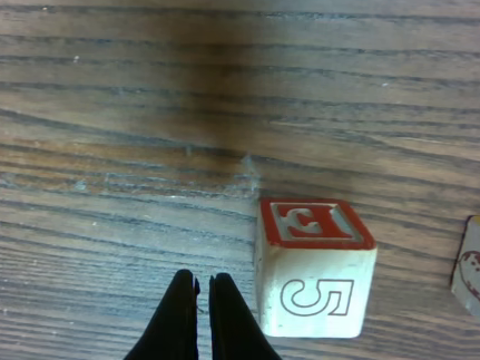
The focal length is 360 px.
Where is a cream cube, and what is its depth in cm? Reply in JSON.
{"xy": [316, 247], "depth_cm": 9.5}
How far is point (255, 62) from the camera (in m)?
0.108
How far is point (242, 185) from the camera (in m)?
0.121
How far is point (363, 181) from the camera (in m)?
0.120
